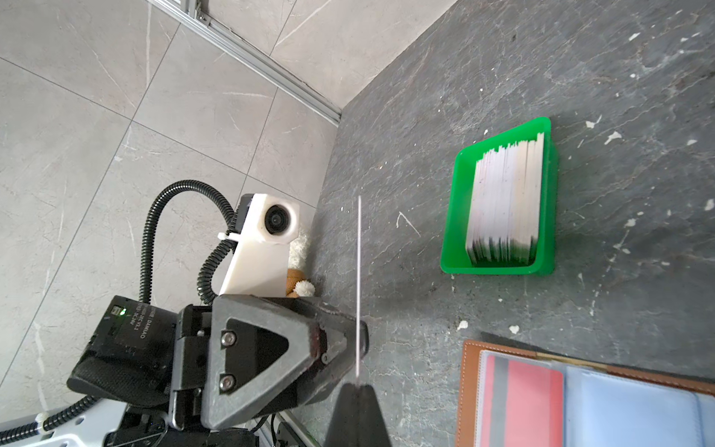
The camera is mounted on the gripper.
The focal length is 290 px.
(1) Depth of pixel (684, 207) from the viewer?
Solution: Pixel (684, 207) sits about 0.19 meters away.
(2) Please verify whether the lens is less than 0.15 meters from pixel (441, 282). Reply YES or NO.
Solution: NO.
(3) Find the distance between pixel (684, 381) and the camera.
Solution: The depth is 0.16 meters.
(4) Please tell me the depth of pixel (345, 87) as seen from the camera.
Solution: 0.82 meters.
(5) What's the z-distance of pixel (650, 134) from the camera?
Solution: It's roughly 0.22 meters from the lens.
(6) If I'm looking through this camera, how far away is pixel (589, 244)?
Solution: It's about 0.22 meters away.
